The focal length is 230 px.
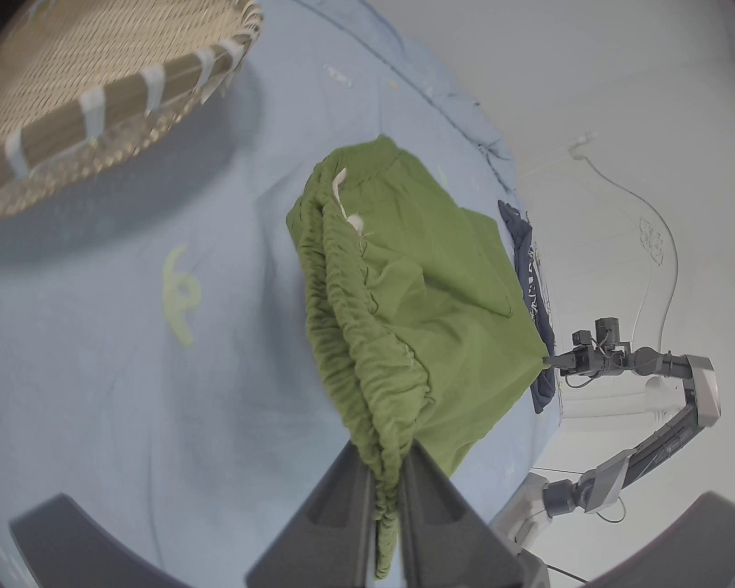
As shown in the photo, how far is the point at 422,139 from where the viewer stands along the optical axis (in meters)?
0.372

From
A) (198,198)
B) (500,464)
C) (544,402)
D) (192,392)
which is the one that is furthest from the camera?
(544,402)

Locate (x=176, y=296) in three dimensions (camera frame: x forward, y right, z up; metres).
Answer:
(0.104, -0.101, 0.000)

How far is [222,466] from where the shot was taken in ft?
0.303

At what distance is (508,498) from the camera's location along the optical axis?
293mm

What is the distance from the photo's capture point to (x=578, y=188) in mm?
840

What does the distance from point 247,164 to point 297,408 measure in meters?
0.169

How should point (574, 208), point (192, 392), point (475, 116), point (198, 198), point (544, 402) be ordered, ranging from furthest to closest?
point (574, 208), point (475, 116), point (544, 402), point (198, 198), point (192, 392)

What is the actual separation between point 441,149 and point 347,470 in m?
0.529

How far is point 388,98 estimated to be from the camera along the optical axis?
1.116 feet

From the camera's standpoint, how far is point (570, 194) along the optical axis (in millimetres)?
872

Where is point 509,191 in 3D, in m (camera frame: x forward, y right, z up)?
(0.838, 0.582, 0.439)

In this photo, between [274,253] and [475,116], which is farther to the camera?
[475,116]

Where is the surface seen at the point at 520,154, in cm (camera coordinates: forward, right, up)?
(116.6, 93.0, 89.6)

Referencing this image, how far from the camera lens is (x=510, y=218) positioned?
24.42 inches

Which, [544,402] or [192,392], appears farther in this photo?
[544,402]

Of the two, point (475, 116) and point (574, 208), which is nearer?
point (475, 116)

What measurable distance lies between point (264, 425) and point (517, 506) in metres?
0.531

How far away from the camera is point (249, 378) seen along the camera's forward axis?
11.8cm

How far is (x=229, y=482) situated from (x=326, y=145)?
27.0 cm

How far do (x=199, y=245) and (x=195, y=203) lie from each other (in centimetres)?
2.8

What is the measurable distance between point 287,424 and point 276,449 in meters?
0.016

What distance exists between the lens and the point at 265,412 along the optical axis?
0.117 metres
